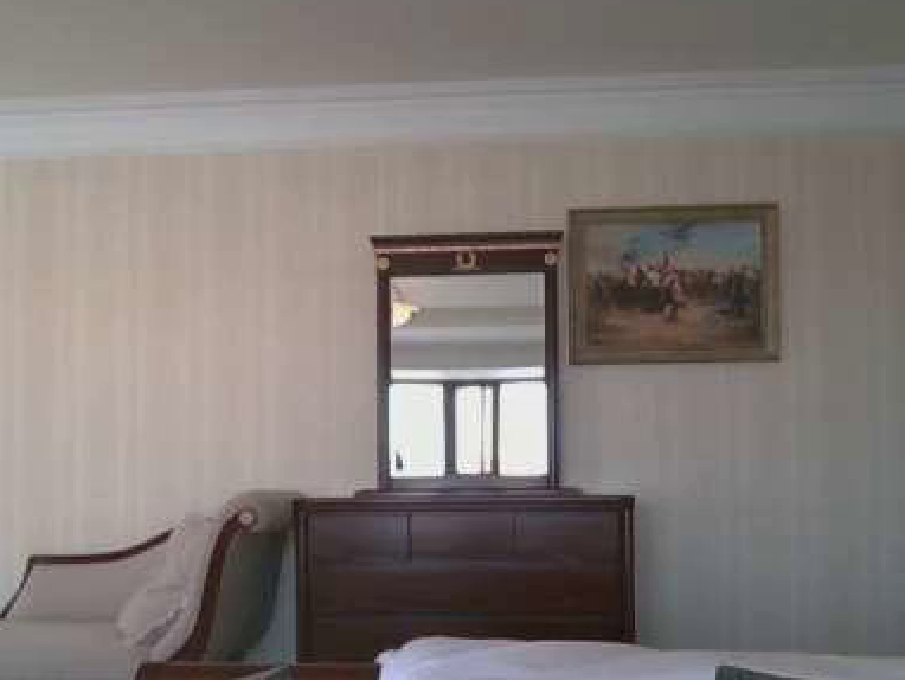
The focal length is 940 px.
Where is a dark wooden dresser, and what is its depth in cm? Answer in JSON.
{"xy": [399, 567], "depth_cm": 314.5}
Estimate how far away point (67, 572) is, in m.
3.595
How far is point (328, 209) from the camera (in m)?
3.661
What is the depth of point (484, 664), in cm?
146.8
